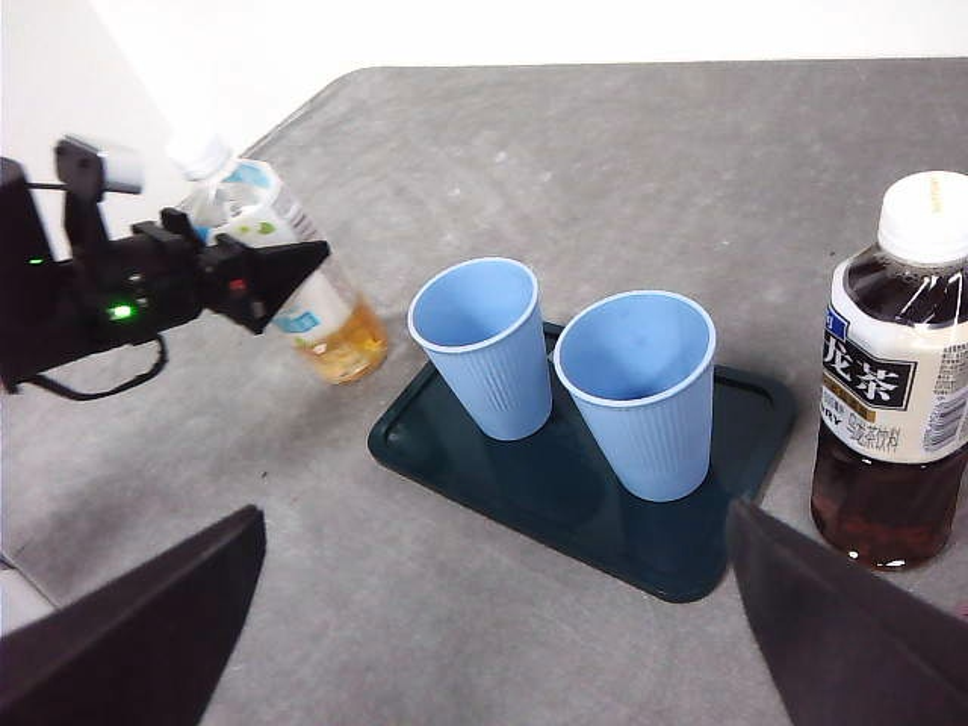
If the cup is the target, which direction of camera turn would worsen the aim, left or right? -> Left.
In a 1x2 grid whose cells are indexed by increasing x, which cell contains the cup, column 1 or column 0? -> Column 1.
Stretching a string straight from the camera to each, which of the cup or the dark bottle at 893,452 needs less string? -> The dark bottle.
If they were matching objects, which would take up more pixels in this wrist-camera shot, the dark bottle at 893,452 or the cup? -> The dark bottle.
